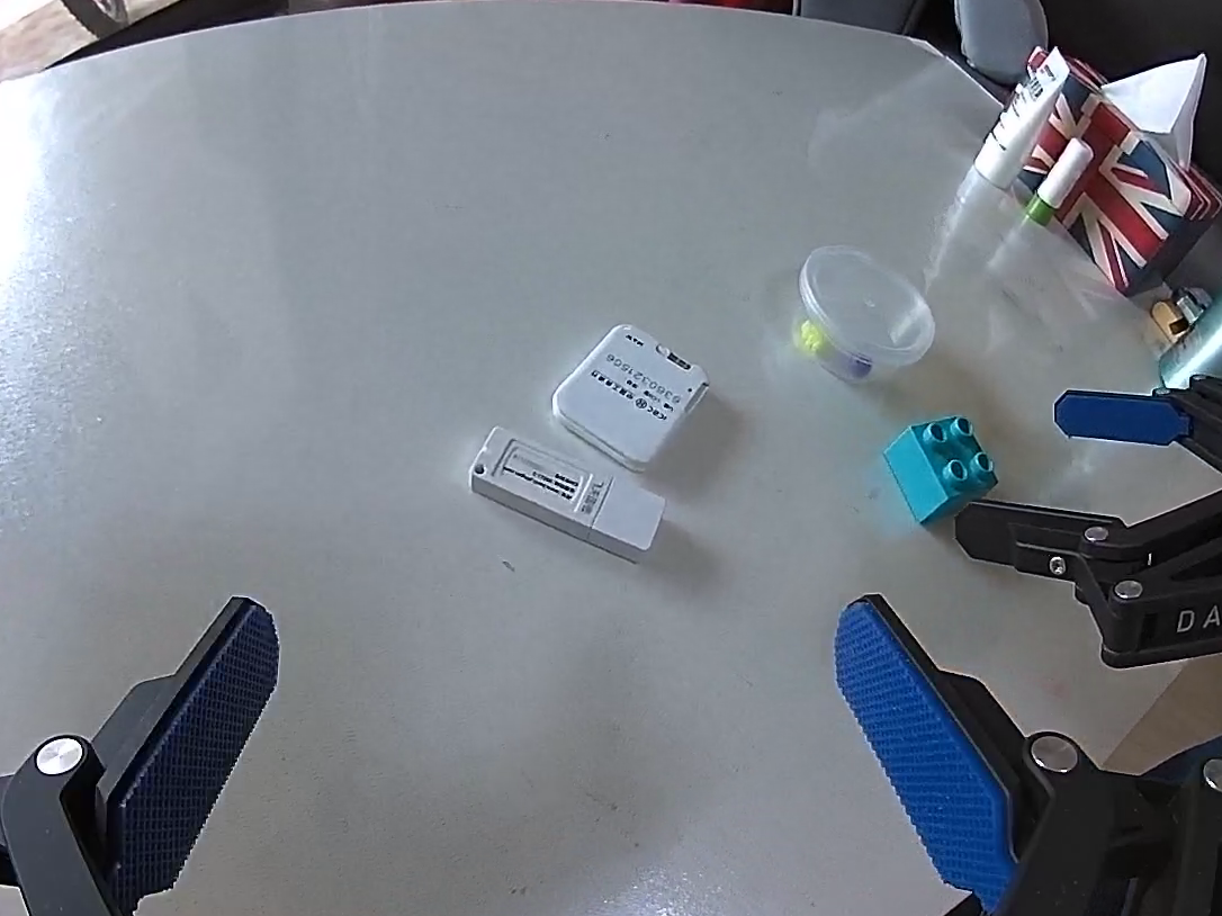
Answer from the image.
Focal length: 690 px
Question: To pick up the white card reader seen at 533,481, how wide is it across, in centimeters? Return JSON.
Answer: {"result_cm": 2.0}

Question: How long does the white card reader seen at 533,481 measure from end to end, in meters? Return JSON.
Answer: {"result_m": 0.057}

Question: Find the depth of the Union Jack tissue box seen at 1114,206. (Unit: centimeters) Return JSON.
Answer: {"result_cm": 34.4}

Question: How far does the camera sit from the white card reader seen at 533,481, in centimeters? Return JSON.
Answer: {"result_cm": 20.2}

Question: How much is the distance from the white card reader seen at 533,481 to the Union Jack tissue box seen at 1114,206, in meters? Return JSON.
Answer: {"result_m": 0.444}

